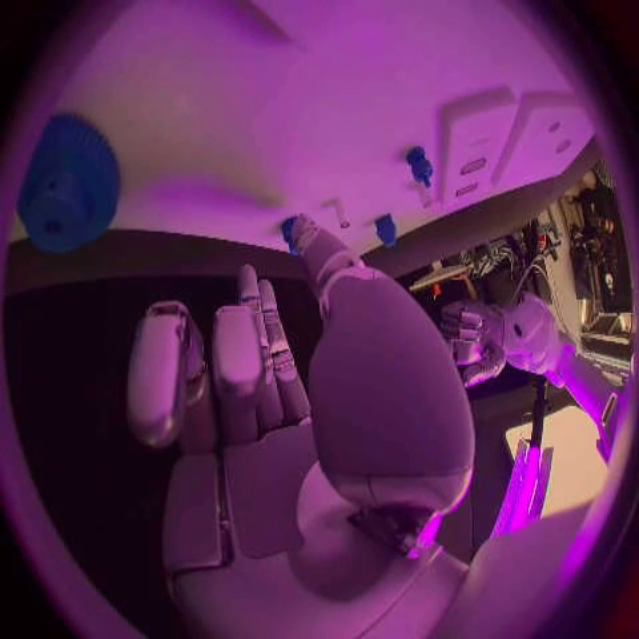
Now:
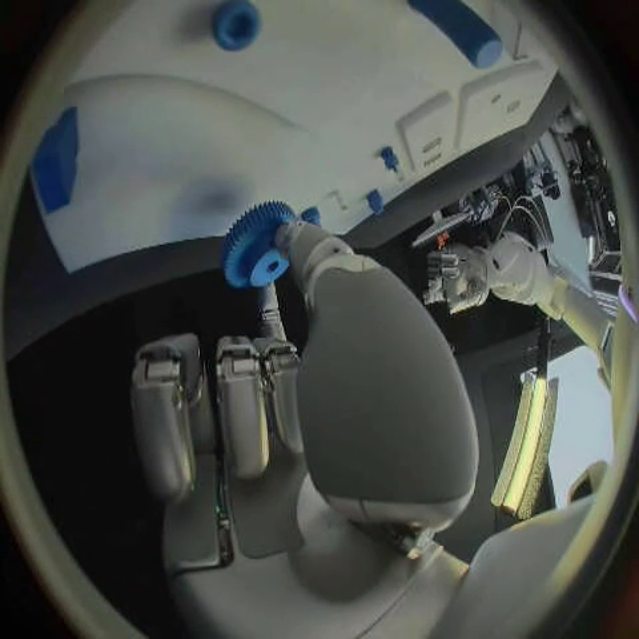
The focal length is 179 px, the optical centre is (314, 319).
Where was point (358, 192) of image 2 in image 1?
[367, 212]
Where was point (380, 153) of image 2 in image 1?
[405, 155]
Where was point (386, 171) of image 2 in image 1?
[410, 186]
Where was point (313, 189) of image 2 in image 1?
[302, 186]
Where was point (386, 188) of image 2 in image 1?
[403, 215]
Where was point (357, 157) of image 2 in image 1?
[375, 149]
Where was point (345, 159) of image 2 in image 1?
[356, 144]
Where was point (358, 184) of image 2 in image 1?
[368, 199]
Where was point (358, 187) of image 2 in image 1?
[368, 204]
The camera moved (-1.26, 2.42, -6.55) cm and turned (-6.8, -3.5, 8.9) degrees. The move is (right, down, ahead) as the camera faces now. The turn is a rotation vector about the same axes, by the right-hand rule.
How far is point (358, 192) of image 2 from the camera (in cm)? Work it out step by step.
In image 1: (367, 212)
Lens distortion: too large to triangulate
Depth by eye ≈ 20.6 cm
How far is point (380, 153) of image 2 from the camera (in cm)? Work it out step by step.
In image 1: (405, 155)
Lens distortion: too large to triangulate
Depth by eye ≈ 14.2 cm
